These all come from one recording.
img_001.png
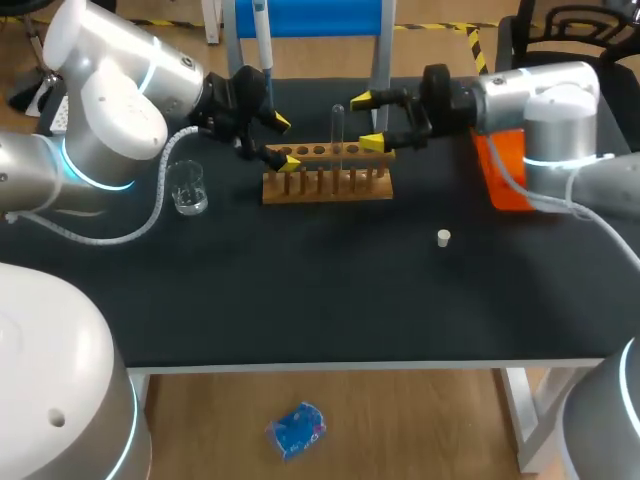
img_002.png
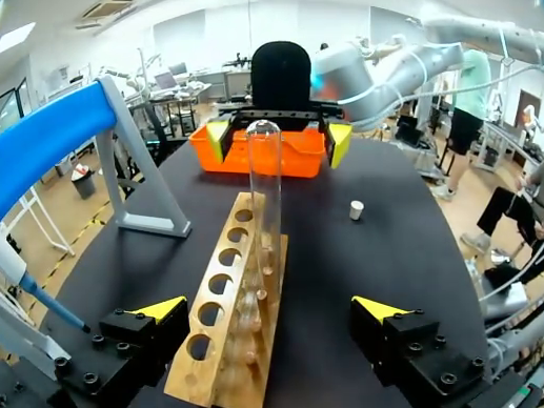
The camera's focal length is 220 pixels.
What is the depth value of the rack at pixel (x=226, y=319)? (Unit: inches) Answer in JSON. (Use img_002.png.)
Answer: {"estimate_in": 6.1}
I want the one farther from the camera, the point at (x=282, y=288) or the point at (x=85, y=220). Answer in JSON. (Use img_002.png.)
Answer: {"estimate": "point at (x=85, y=220)"}
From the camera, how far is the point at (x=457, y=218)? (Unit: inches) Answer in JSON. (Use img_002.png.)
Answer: {"estimate_in": 57.9}
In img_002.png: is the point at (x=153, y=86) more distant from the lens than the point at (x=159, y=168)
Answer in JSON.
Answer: {"estimate": true}
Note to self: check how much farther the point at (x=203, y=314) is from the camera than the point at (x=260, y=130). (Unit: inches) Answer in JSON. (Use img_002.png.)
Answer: {"estimate_in": 4.4}
